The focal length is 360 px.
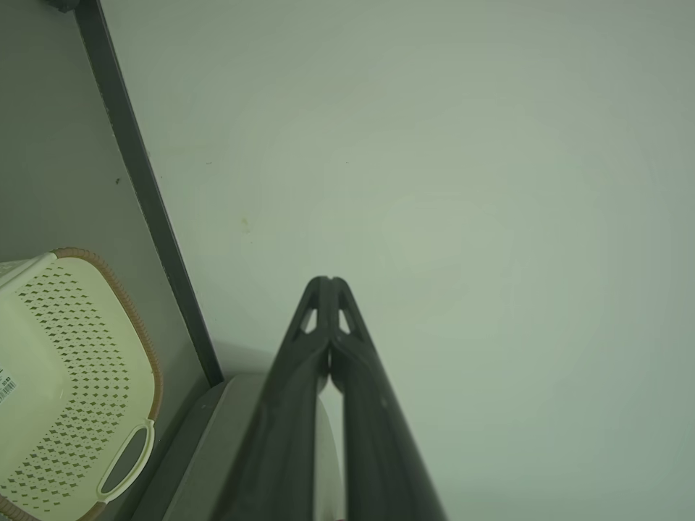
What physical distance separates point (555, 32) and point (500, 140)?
15.9cm

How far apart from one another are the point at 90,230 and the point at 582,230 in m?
0.86

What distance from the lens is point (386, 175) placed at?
0.65 meters

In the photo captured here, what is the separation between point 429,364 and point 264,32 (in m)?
0.73

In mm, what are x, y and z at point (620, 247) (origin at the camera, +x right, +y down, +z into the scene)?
(494, -22, 651)

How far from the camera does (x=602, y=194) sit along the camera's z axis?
61.5 centimetres

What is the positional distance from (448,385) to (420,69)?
66.9cm

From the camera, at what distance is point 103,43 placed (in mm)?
576

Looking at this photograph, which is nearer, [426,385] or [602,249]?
[602,249]

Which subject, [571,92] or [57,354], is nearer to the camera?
[57,354]

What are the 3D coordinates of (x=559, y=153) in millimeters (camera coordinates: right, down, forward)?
(349, -175, 595)

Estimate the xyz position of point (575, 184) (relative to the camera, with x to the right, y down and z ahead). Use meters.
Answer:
(0.386, -0.129, 0.614)

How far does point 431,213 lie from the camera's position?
0.66 meters

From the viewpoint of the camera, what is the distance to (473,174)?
62.5cm

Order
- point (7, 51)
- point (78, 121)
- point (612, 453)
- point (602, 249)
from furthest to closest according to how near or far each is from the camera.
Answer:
point (612, 453) > point (602, 249) > point (78, 121) > point (7, 51)

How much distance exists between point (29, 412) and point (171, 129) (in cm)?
51.3

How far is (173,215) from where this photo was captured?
0.71 meters

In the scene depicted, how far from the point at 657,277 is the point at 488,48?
0.52 meters

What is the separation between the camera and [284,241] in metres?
0.72

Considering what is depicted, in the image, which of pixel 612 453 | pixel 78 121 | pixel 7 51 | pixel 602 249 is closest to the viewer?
pixel 7 51

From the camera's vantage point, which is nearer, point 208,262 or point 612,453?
point 208,262

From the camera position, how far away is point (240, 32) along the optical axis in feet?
1.86

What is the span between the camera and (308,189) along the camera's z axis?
670 millimetres
